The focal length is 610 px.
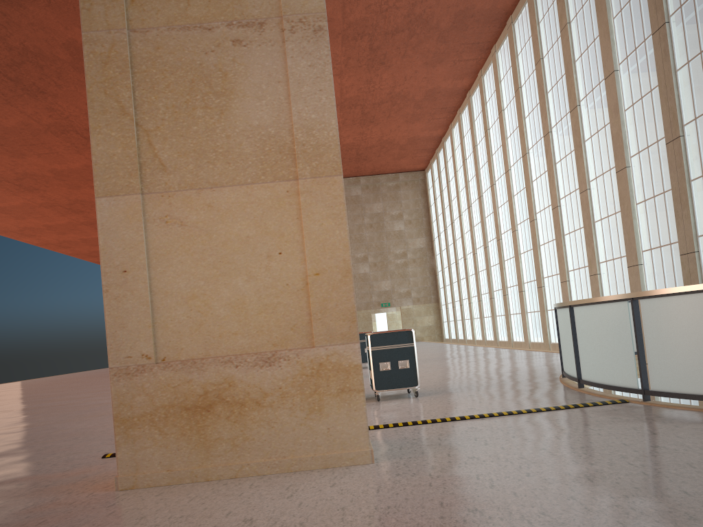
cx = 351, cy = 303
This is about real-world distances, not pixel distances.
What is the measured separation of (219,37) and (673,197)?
16.2 m

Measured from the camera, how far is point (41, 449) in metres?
11.4

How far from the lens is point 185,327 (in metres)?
7.35

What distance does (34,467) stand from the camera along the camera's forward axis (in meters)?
9.39

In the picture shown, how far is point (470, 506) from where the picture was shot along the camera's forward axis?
522 centimetres

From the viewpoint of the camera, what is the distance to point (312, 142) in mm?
7481

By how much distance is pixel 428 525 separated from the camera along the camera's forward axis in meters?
4.81

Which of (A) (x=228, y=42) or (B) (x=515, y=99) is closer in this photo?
(A) (x=228, y=42)

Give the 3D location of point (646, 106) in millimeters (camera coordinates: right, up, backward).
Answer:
(9770, 6540, -20130)

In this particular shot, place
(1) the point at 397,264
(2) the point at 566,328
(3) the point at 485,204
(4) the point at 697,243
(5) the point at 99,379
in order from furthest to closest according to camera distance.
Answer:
1. (1) the point at 397,264
2. (5) the point at 99,379
3. (3) the point at 485,204
4. (4) the point at 697,243
5. (2) the point at 566,328

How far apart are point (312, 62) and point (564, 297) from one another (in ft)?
77.1

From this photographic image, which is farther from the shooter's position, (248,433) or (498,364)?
(498,364)

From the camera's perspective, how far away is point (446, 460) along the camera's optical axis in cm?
706

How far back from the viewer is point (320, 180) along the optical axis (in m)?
7.46

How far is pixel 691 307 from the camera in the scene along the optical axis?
8657 millimetres

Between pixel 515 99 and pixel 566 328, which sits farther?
pixel 515 99

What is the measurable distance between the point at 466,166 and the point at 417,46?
1231cm

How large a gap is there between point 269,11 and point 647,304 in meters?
6.98

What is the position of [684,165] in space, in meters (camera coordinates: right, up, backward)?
(9.94, 4.11, -18.13)

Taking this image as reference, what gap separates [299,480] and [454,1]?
96.1ft

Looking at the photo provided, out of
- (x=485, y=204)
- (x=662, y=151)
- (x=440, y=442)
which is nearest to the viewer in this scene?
(x=440, y=442)

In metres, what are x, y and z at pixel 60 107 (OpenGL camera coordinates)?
(-18.10, 12.20, -37.81)

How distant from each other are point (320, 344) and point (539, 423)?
3666mm
